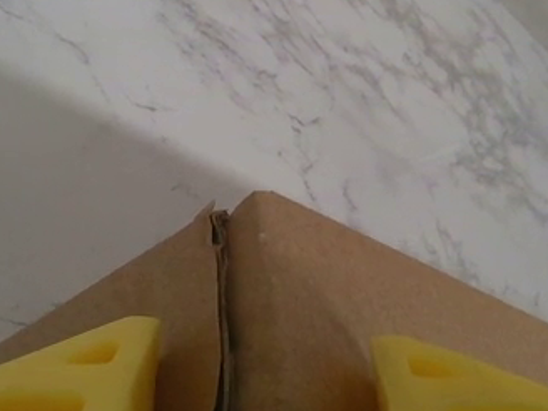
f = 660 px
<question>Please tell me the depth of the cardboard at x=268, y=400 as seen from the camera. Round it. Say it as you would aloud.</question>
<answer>three inches</answer>
